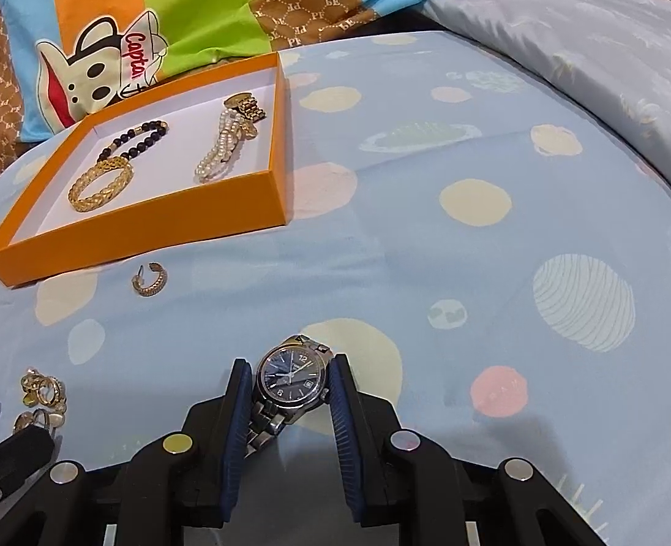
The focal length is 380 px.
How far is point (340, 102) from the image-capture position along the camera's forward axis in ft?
0.880

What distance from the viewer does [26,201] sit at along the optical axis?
0.713ft

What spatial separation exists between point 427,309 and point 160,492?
11.0 cm

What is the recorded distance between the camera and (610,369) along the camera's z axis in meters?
0.110

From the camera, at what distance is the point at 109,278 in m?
0.180

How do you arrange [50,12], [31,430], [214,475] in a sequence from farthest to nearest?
1. [50,12]
2. [31,430]
3. [214,475]

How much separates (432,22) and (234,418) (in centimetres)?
50.0

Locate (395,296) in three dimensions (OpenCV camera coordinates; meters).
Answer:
(0.023, 0.009, 0.147)

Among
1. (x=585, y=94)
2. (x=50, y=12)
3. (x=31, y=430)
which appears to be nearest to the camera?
(x=31, y=430)

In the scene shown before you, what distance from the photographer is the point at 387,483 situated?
7.0cm

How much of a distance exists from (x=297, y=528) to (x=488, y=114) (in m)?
0.255

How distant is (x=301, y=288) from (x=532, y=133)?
0.179 metres

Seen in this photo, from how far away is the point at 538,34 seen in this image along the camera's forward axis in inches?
9.97

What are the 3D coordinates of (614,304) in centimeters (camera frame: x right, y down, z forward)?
(11.7, 1.2, 12.5)

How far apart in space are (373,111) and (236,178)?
0.444 ft

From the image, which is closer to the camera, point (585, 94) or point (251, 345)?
point (251, 345)

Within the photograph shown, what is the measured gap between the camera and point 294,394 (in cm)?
11.9

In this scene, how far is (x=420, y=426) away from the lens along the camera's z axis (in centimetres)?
11.3

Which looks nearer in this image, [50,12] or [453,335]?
[453,335]

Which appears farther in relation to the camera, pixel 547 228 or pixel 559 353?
pixel 547 228

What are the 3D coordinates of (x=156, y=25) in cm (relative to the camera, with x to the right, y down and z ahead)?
(-23.2, -34.1, 39.4)

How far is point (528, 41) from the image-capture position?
0.252m

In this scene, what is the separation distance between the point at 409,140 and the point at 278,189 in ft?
0.317
